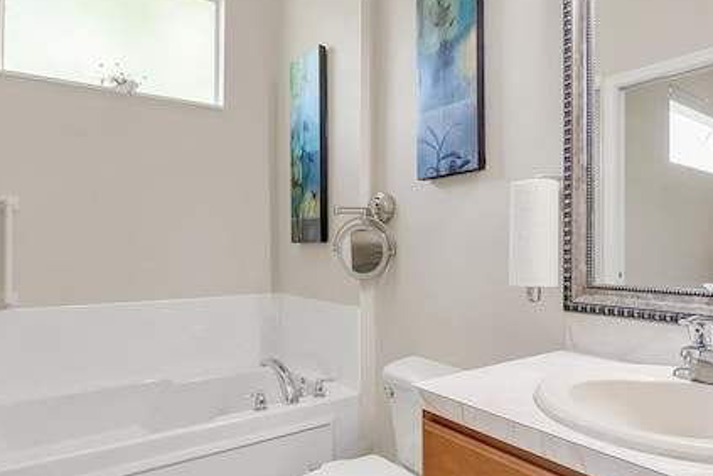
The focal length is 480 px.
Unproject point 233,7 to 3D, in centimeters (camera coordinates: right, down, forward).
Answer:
(-70, -133, 287)

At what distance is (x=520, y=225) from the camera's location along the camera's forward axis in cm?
123

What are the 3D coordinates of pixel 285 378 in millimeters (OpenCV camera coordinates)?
(-322, 659, 2291)

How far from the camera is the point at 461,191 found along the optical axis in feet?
5.59

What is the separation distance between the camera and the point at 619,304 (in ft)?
3.82

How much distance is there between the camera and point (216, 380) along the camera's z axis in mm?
2609

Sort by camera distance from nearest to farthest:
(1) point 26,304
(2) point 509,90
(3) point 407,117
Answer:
(2) point 509,90
(3) point 407,117
(1) point 26,304

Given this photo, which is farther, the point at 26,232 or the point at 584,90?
the point at 26,232

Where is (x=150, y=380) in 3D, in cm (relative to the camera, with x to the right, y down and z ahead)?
(-103, 73, 255)

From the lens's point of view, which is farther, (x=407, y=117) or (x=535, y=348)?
(x=407, y=117)

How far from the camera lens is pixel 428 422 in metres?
1.01

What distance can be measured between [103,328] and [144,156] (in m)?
0.90

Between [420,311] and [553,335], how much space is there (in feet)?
2.10

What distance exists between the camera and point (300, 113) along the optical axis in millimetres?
2658

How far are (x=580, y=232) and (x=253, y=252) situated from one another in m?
2.08

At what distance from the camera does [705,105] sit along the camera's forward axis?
1047 mm

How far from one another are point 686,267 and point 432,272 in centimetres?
92

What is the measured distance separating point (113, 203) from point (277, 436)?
144 cm

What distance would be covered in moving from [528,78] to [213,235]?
1981mm

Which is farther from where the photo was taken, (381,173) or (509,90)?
(381,173)

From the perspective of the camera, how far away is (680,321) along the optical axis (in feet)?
3.11

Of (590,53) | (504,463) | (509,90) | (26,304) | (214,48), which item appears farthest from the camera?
(214,48)

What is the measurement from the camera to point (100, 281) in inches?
99.0
